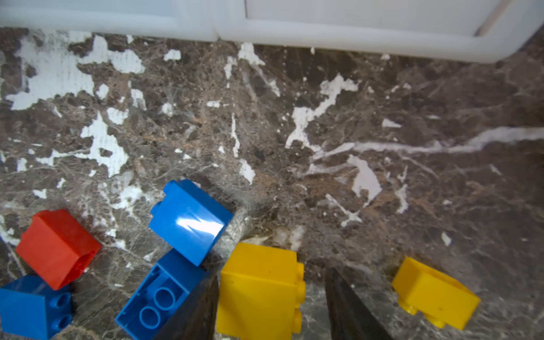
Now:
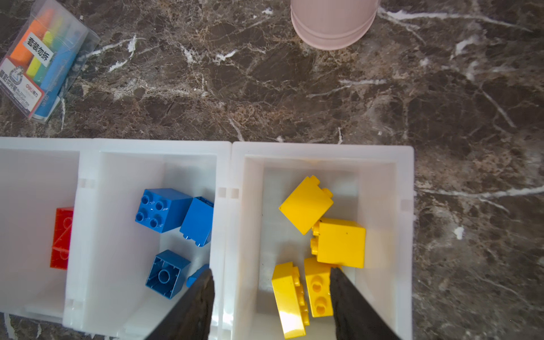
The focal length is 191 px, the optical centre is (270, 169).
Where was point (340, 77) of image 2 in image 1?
out of view
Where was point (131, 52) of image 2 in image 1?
out of view
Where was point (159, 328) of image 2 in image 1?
on the gripper
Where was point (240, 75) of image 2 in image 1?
out of view
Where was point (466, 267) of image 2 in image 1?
out of view
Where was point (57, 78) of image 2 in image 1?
out of view
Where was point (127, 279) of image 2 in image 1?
out of view
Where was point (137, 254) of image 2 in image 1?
out of view
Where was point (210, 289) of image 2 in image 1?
on the gripper
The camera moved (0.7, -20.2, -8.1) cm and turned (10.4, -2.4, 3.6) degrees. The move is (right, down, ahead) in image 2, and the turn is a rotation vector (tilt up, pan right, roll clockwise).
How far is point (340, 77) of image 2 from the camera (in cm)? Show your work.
Same point in image 1: out of view, so can't triangulate
Depth by eye ≈ 20.8 cm
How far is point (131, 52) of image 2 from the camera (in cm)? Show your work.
Same point in image 1: out of view, so can't triangulate
Depth by eye ≈ 25.2 cm
